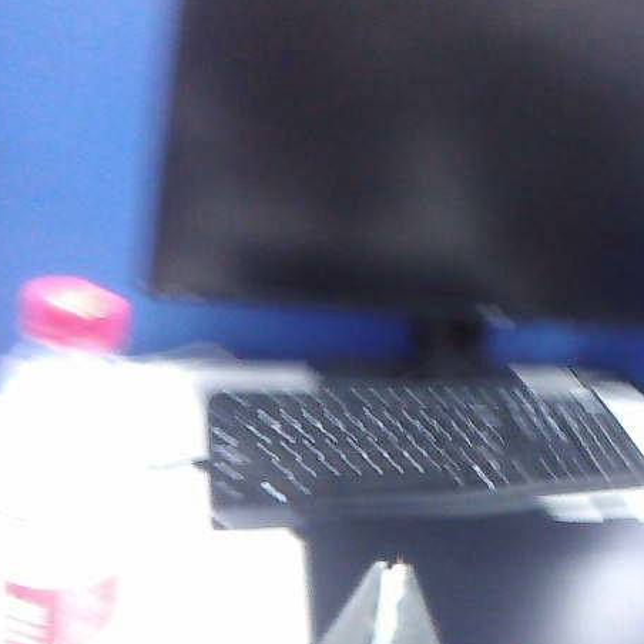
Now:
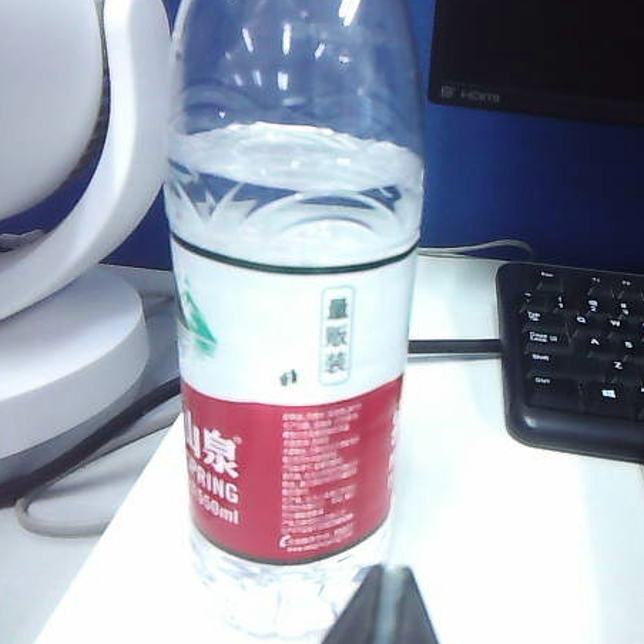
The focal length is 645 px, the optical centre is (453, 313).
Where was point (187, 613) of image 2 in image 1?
out of view
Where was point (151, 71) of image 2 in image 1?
out of view
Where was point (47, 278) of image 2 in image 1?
out of view
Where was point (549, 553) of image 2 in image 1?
[238, 612]
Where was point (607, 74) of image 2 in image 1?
[276, 284]
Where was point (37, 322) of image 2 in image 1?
out of view
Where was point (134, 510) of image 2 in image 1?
out of view
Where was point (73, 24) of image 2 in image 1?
out of view
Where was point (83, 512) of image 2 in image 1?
out of view
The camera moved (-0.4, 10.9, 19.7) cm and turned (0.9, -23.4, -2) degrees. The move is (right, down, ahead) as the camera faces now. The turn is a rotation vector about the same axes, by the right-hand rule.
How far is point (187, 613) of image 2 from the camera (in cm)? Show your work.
In image 1: out of view, so can't triangulate
Estimated depth ≈ 20.4 cm
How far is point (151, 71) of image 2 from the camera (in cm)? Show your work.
In image 1: out of view, so can't triangulate
Estimated depth ≈ 31.7 cm
